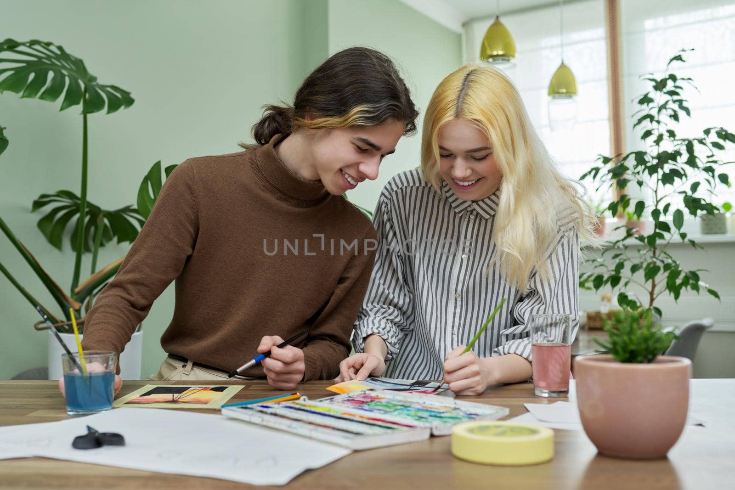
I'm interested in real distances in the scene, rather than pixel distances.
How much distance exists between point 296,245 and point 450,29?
4761 mm

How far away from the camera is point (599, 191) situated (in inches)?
212

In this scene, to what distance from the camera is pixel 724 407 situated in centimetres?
110

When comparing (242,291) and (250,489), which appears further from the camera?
(242,291)

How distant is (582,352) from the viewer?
269 centimetres

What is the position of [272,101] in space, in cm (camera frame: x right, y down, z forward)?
(-58, -88, 418)

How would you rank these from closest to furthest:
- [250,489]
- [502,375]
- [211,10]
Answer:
[250,489] → [502,375] → [211,10]

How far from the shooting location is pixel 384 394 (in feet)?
3.56

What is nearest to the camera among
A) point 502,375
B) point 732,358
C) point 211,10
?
point 502,375

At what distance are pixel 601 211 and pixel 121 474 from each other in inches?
191

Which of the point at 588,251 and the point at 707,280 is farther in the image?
the point at 707,280

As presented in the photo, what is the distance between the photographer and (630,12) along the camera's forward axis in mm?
5262

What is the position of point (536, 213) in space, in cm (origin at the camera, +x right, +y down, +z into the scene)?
(39, -7, 159)

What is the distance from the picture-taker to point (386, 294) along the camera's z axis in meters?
1.74

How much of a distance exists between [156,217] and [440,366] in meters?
0.76

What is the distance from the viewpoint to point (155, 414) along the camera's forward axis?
103cm

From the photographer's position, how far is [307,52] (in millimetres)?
4445

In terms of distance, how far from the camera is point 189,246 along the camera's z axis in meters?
1.55

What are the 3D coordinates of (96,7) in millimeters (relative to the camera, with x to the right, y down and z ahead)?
(-1215, -1066, 3055)

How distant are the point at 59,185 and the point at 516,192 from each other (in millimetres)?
2093

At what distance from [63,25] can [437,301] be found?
219cm

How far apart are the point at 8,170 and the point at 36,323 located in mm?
620

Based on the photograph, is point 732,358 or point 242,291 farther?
point 732,358
